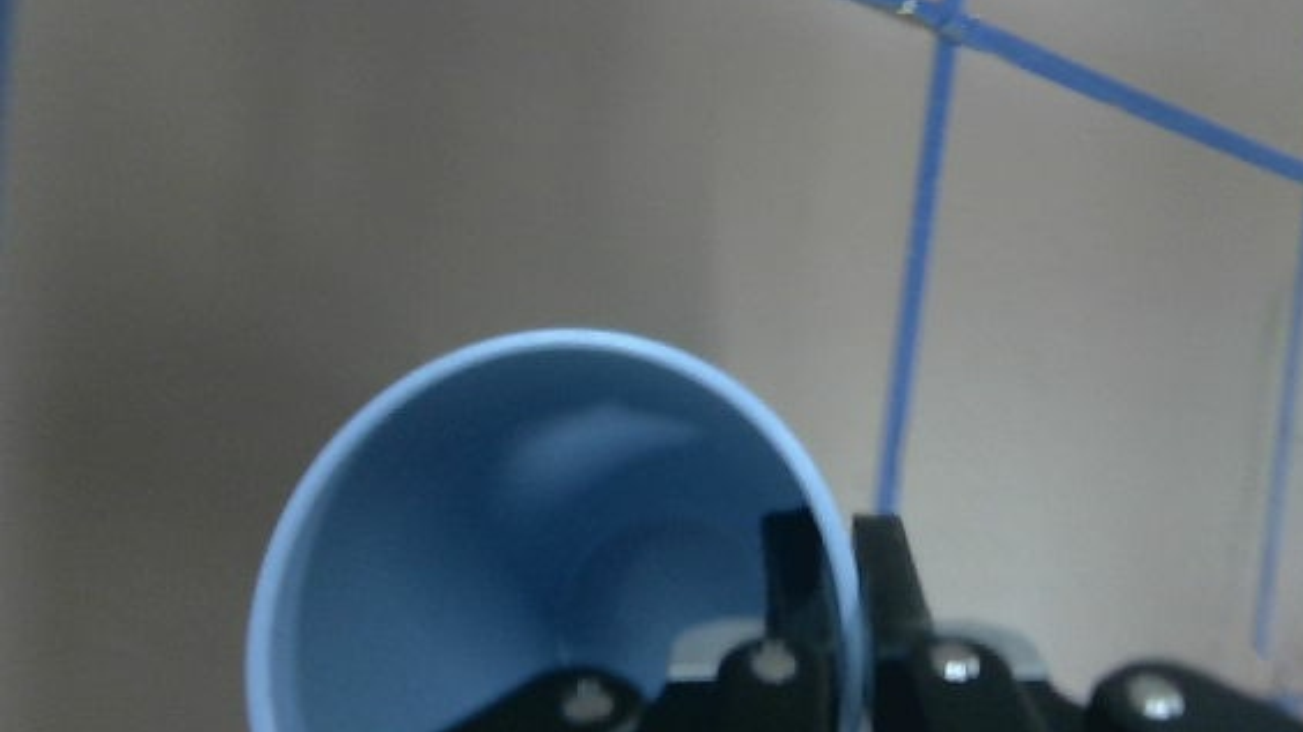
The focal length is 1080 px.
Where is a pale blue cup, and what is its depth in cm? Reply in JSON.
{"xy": [546, 502], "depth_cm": 20.6}
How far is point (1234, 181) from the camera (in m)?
0.444
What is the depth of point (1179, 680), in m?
0.108
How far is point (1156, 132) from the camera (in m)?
0.409
